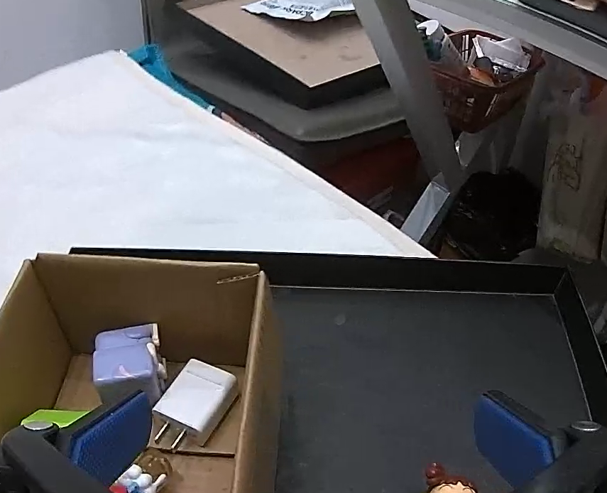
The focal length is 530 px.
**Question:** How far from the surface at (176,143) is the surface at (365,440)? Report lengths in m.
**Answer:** 0.37 m

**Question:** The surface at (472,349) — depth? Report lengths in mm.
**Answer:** 357 mm

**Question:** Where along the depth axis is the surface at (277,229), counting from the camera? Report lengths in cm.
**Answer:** 45 cm

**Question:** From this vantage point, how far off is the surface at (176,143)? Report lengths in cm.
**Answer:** 55 cm

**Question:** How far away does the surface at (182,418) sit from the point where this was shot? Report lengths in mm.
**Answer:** 282 mm

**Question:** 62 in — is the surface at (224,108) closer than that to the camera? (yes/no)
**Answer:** Yes

